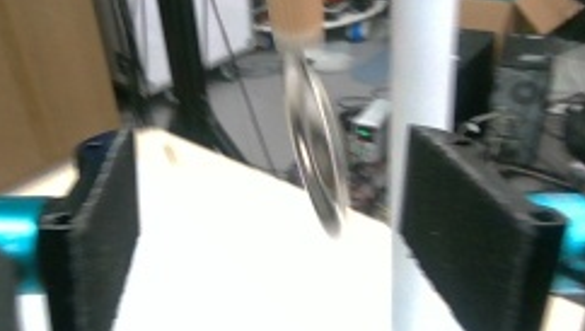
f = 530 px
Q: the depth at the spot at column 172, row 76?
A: It's 157.8 cm away.
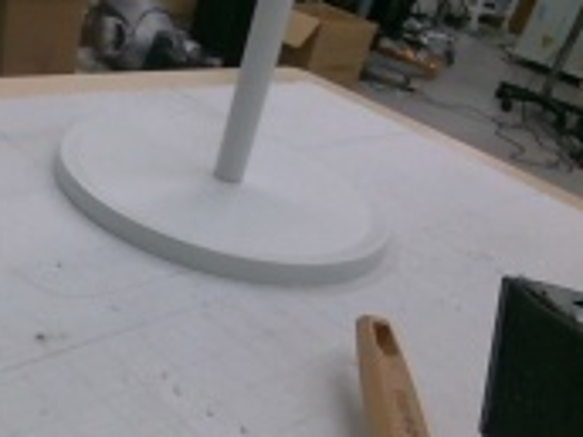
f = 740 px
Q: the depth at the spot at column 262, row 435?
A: It's 27.6 cm away.
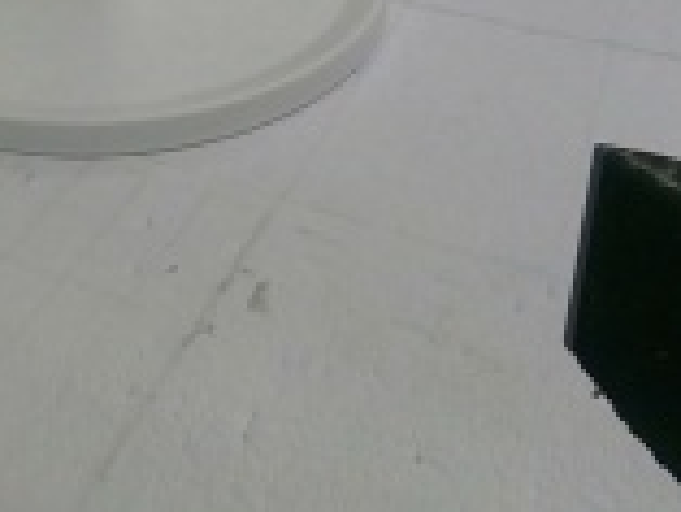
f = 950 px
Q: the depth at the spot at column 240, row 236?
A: It's 26.6 cm away.
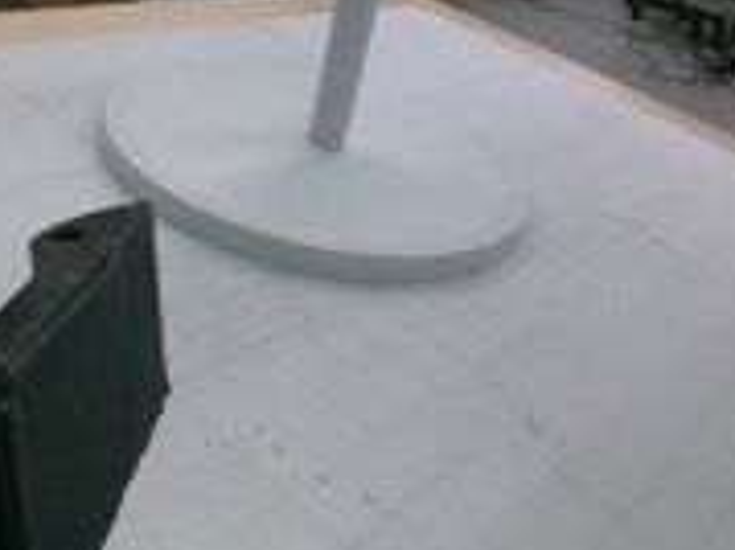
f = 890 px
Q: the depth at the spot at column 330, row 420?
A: It's 28.6 cm away.
